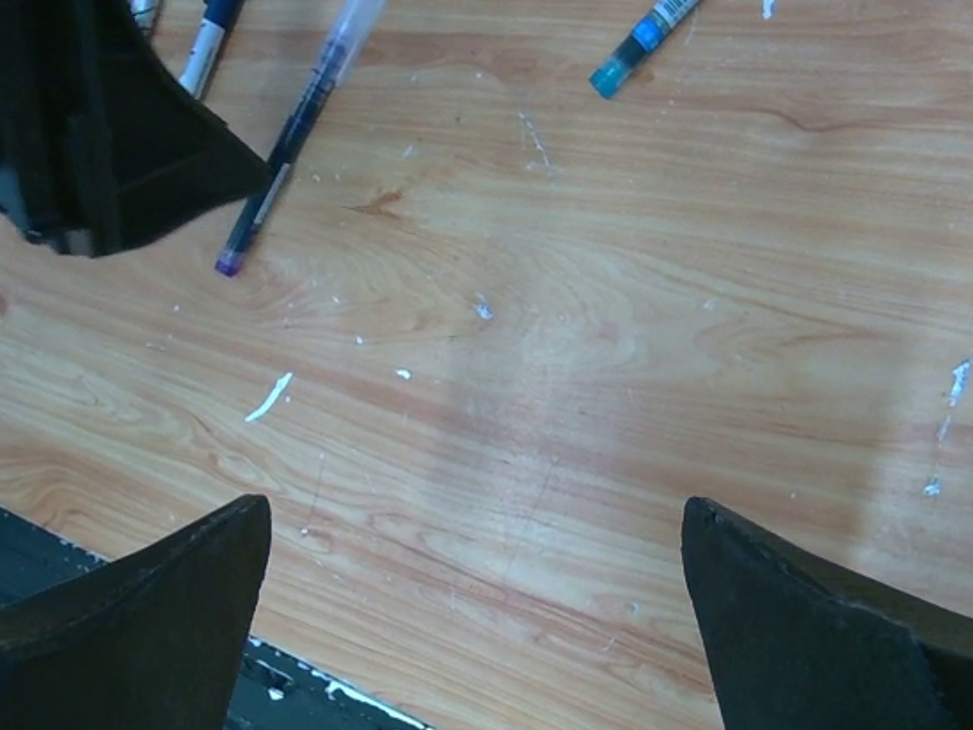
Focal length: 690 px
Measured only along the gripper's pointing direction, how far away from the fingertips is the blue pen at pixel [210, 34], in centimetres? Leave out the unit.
25.5
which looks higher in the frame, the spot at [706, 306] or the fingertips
the spot at [706, 306]
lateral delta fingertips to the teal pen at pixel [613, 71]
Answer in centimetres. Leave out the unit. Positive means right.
5.2
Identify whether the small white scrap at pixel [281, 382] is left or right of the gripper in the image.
left
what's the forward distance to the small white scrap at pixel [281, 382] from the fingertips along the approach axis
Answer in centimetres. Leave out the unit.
13.3
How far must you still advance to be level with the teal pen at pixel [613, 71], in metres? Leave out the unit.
0.163
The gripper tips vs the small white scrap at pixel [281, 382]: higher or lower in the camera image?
lower
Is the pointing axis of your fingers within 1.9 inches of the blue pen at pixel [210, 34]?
no
